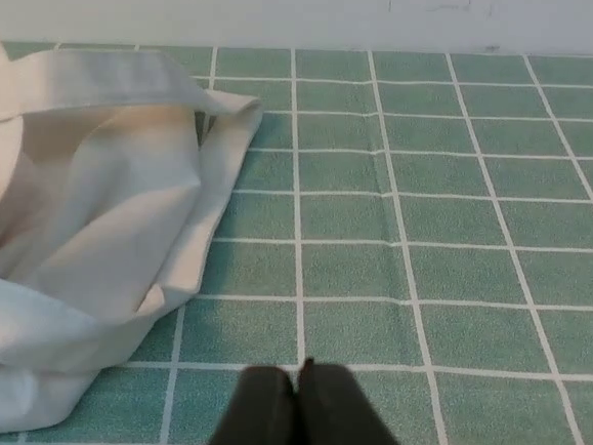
Operator: is the camera less than 28 inches away from the surface at (417, 367)
Robot: yes
Operator: What distance is there between the surface at (64, 289) and the surface at (297, 185) (inches)? No need to be exact. Say it as you would aloud.
Robot: seven inches
Operator: What's the length of the vector from the surface at (417, 367) to the surface at (514, 104) (inches)? No need to be exact. Say it as you would aloud.
Robot: ten inches
Operator: Estimate the camera's range to the surface at (382, 271). Answer in inches. No need to be exact. Say it as you would aloud.
Robot: eighteen inches
Operator: Determine the distance from the surface at (382, 271) to the surface at (12, 237). Answer in inches. No need to be exact. Say it as you would aloud.
Robot: seven inches
